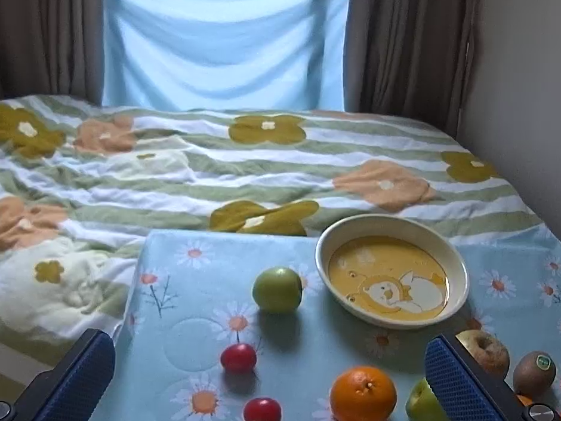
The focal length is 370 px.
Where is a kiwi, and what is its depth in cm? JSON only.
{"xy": [534, 373], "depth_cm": 29.7}
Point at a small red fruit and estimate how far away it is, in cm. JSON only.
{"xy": [262, 414], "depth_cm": 29.0}
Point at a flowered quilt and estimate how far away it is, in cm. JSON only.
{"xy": [46, 192], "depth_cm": 91.6}
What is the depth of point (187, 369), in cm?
34.7
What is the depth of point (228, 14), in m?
1.416
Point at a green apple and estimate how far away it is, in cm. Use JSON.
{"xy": [279, 286], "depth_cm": 38.6}
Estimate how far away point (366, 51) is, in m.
1.442
